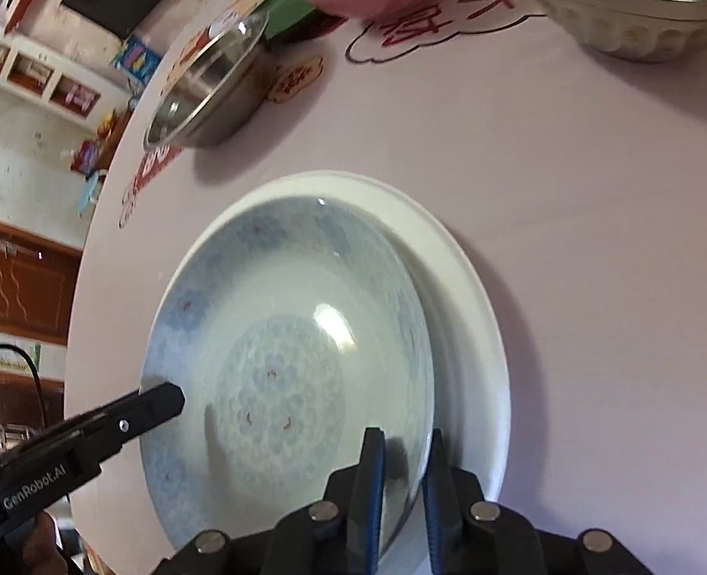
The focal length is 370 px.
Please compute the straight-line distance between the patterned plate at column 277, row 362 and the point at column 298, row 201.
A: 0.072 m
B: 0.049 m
A
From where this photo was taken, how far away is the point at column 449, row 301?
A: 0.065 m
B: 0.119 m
B
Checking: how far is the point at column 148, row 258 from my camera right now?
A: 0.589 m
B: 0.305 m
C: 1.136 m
B
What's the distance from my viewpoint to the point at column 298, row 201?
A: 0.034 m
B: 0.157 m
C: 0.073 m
B
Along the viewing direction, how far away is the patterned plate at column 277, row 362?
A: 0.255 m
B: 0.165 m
B
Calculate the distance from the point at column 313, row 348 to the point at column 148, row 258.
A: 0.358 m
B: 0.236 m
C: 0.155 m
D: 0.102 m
B
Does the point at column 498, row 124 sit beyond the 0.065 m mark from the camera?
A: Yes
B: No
A
